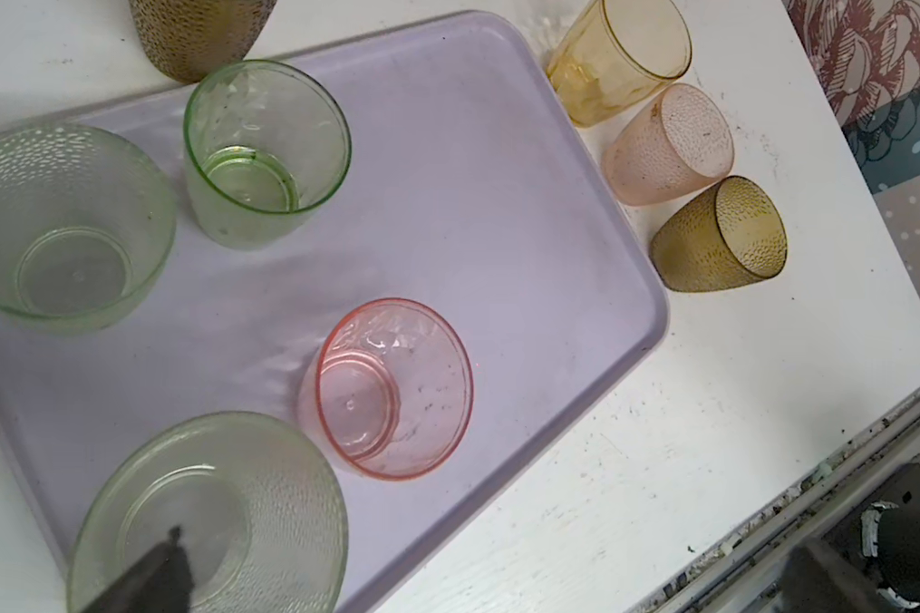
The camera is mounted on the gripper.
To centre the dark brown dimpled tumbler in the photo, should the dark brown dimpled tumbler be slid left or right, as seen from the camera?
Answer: Right.
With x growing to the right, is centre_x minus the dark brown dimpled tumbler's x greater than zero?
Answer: Yes.
